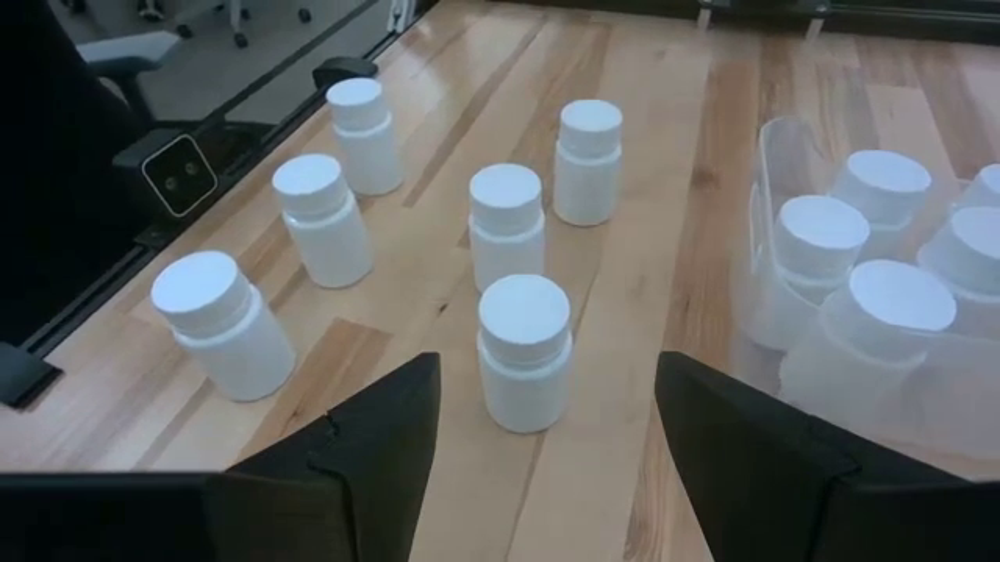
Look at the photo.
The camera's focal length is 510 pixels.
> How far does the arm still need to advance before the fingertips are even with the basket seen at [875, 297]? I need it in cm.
8.0 centimeters.
